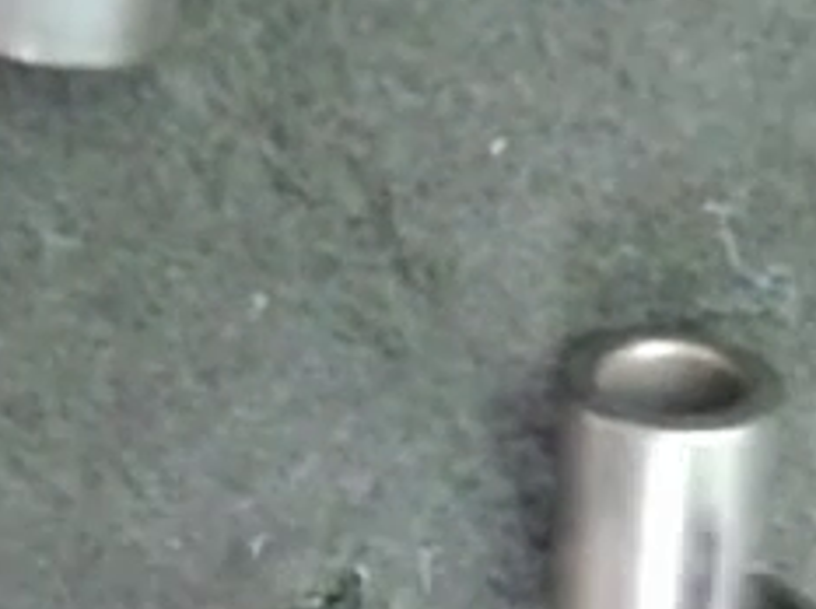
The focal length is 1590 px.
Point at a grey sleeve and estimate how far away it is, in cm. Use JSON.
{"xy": [667, 551], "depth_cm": 13.3}
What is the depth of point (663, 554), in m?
0.134
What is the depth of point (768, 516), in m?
0.149
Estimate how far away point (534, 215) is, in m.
0.137
